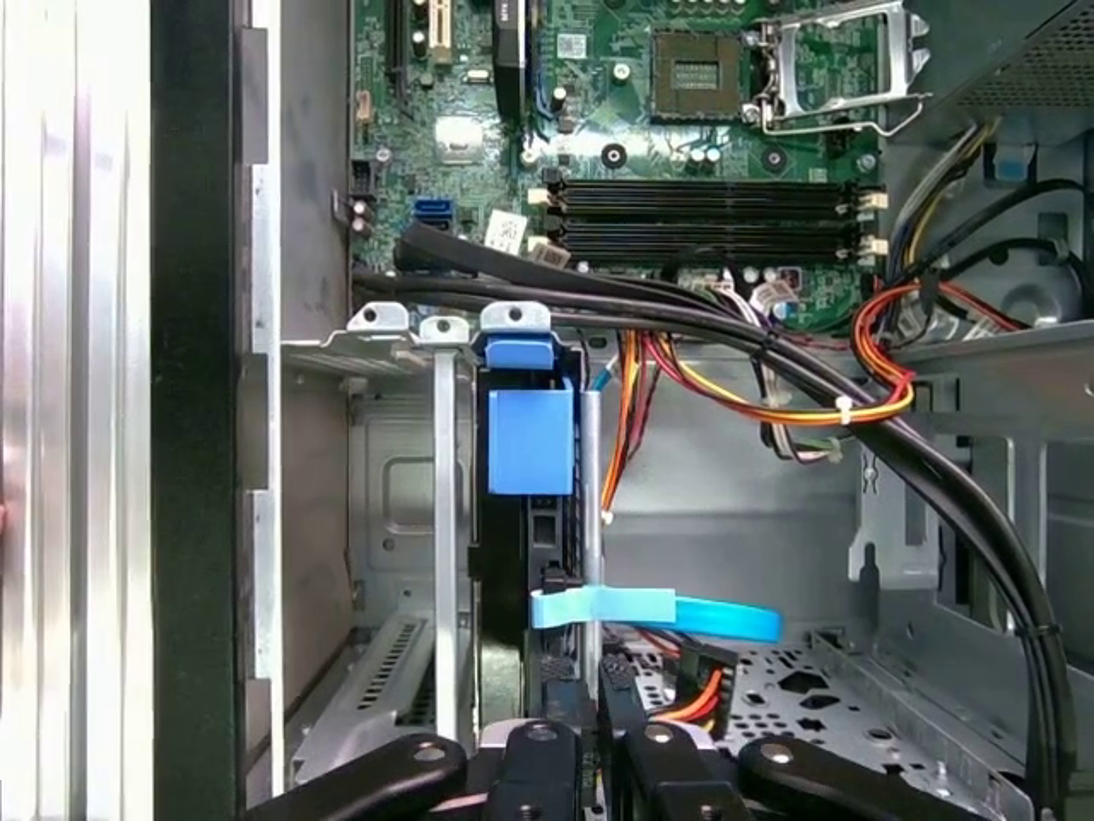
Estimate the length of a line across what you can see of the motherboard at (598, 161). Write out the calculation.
Physical span ≈ 24.3 cm
Endpoints: (350, 156), (877, 167)
Apparent span = √((877 - 350)² + (167 - 156)²) = 527 px
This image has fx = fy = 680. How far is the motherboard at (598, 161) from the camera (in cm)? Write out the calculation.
Distance = focal length × physical span / apparent span = 680 × 24.3 / 527 = 31.4 cm
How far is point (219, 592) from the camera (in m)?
0.151
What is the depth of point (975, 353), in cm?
24.8
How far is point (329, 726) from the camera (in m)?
0.202
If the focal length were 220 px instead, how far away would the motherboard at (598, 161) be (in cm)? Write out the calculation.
Distance = focal length × physical span / apparent span = 220 × 24.3 / 527 = 10.1 cm
